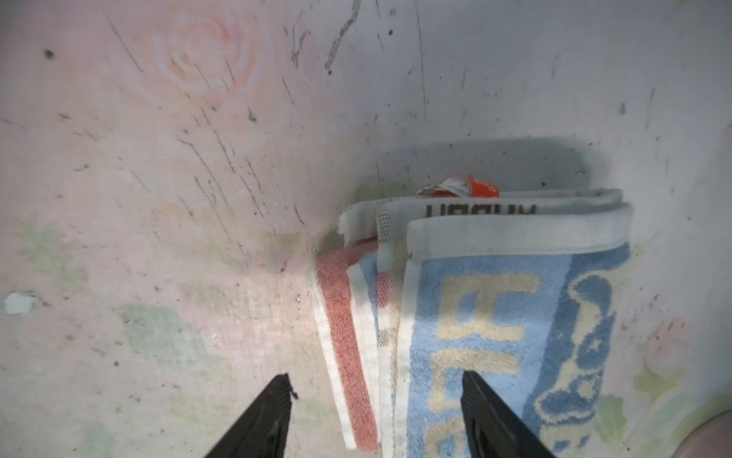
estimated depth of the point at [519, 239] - 10.2 cm
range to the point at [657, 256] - 15.3 cm
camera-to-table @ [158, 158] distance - 11.3 cm
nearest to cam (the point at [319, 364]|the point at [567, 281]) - the point at [567, 281]
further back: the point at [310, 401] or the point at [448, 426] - the point at [310, 401]
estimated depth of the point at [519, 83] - 12.1 cm
